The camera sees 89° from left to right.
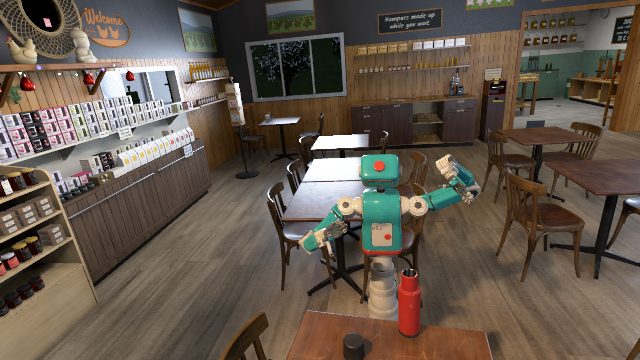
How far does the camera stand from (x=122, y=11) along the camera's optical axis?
12.944 ft

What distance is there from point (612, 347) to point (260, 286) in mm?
2336

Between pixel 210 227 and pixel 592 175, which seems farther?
pixel 210 227

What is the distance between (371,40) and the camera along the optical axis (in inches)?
242.34

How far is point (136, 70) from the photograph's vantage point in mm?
4127

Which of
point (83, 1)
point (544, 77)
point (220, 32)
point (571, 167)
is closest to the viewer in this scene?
point (571, 167)

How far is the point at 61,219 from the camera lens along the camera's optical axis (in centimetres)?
241.5

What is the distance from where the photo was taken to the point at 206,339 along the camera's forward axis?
2210mm

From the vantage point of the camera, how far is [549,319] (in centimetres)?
212.3

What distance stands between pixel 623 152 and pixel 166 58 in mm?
7044

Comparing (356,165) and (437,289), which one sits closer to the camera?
(437,289)

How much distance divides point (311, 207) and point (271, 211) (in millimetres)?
304

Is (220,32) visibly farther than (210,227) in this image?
Yes

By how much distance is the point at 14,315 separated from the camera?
2.06m

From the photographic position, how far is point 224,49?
660.1 cm

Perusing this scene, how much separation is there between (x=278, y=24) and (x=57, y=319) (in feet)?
18.74

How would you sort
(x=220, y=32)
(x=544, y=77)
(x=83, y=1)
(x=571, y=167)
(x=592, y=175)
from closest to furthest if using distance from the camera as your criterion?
(x=592, y=175) → (x=571, y=167) → (x=83, y=1) → (x=220, y=32) → (x=544, y=77)

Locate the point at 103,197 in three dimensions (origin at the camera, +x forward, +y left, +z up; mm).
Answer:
(2917, 1939, -157)

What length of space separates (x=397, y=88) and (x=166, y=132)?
14.094ft

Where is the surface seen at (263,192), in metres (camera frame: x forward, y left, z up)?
(4.705, 0.816, -0.181)

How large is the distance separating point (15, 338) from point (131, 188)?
4.938 feet

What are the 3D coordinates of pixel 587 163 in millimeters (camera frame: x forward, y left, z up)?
(2650, -2177, 134)

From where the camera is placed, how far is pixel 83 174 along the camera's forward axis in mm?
2903
